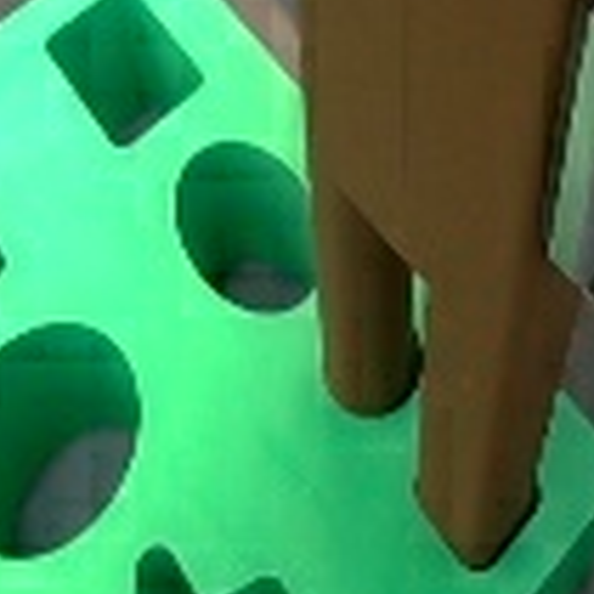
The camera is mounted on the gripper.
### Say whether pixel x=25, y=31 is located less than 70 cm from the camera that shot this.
Yes.

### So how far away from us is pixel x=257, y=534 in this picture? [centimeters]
Approximately 22.8 cm.

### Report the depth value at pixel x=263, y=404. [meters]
Approximately 0.243 m.

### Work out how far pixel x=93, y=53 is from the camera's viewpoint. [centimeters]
Approximately 32.7 cm.

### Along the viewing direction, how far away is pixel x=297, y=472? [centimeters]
Approximately 23.3 cm.

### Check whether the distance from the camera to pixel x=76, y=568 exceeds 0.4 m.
No.

